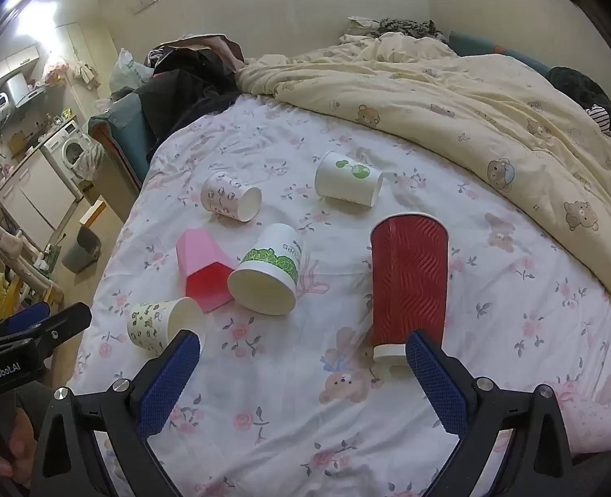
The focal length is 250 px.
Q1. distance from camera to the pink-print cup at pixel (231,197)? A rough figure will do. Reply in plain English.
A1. The estimated depth of the pink-print cup at pixel (231,197) from the camera is 13 in.

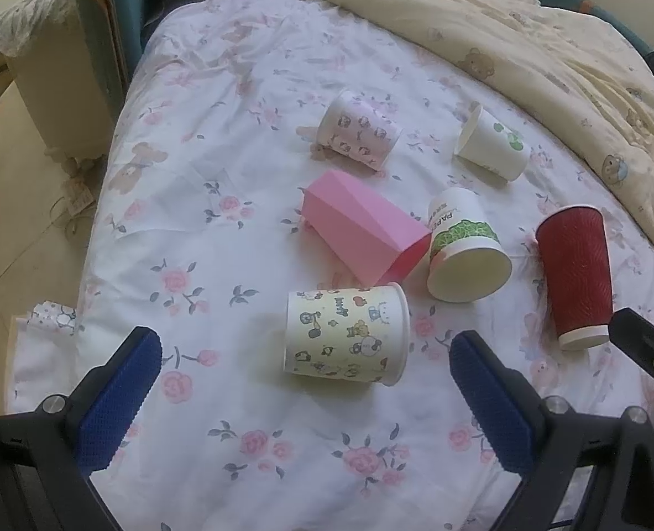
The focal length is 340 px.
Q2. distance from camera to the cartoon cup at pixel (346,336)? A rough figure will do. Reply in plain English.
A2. The estimated depth of the cartoon cup at pixel (346,336) from the camera is 8 in.

